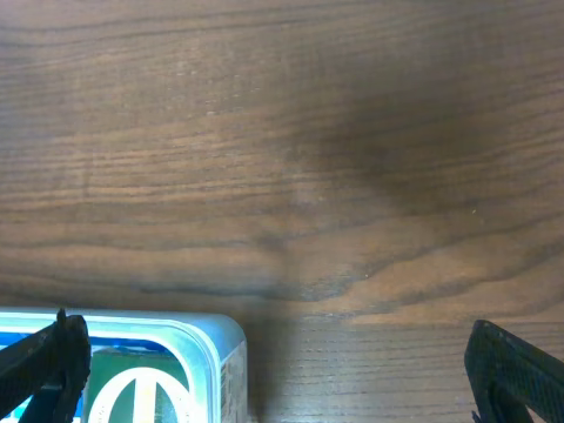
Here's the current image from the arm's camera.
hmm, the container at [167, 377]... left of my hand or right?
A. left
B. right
A
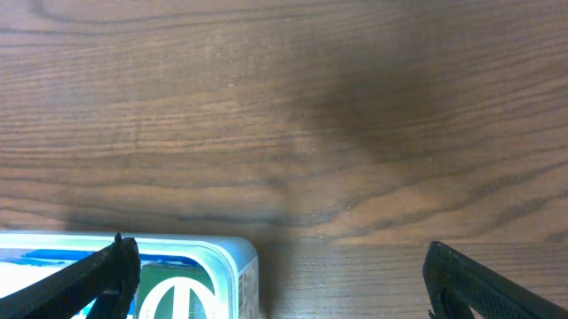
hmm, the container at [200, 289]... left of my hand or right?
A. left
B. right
A
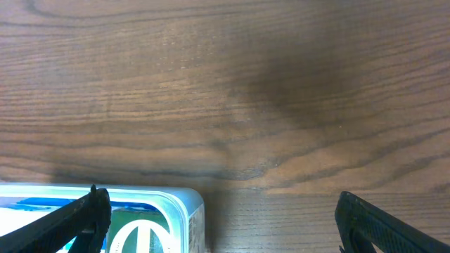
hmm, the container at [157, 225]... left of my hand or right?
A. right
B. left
B
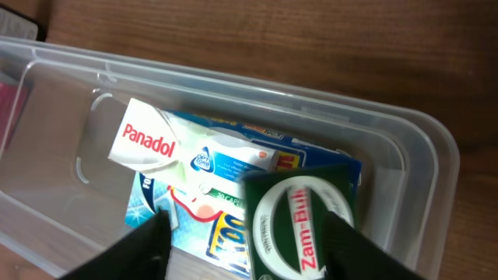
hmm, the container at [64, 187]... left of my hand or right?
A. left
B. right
A
